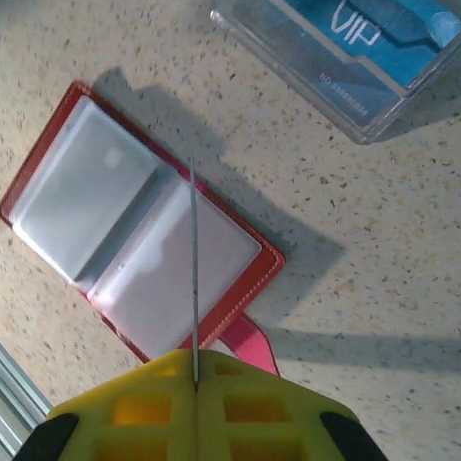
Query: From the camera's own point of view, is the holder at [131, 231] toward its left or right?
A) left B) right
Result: A)
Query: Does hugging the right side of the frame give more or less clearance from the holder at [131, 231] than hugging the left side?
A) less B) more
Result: B)
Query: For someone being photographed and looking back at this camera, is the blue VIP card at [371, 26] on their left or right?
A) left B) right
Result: A)
